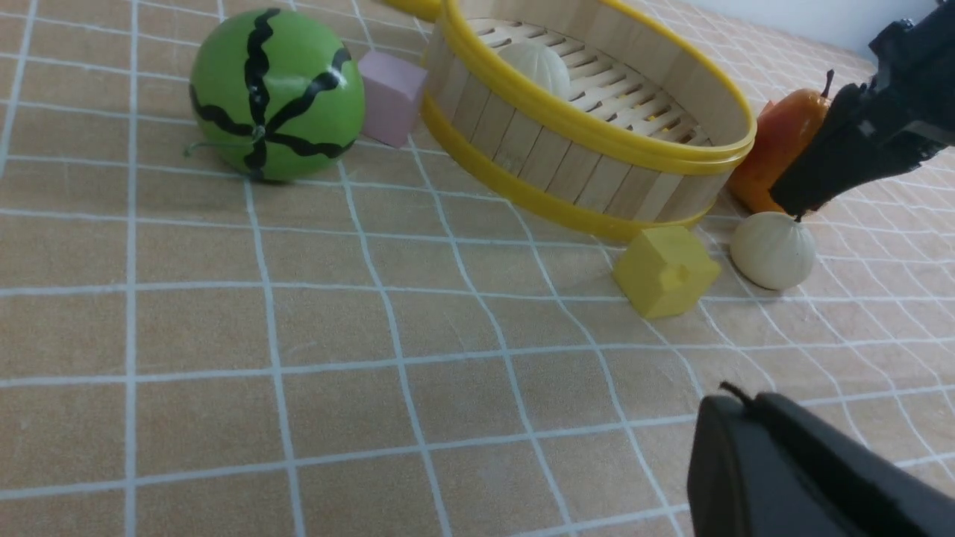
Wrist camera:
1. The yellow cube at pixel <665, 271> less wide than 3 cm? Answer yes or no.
No
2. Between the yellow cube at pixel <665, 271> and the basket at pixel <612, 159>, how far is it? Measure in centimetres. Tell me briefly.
The distance is about 6.7 cm.
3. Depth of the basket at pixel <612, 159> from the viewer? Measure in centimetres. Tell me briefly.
The basket at pixel <612, 159> sits about 36.3 cm away.
